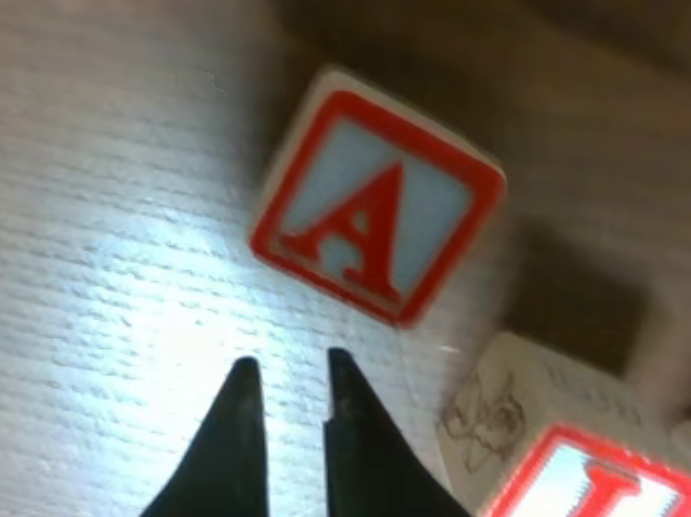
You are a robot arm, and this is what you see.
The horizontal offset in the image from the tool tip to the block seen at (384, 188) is 1.6 centimetres to the right.
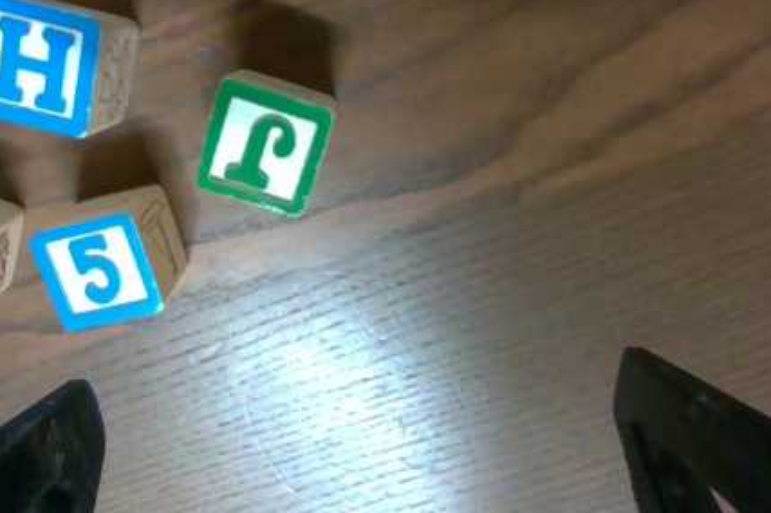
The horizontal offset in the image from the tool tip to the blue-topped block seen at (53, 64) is 7.1 centimetres to the left.
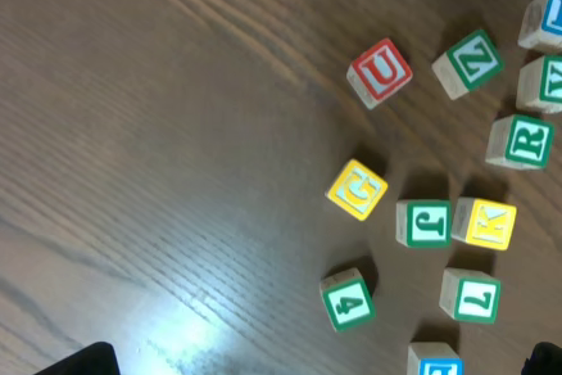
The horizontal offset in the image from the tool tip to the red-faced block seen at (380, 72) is 3.9 centimetres to the right.
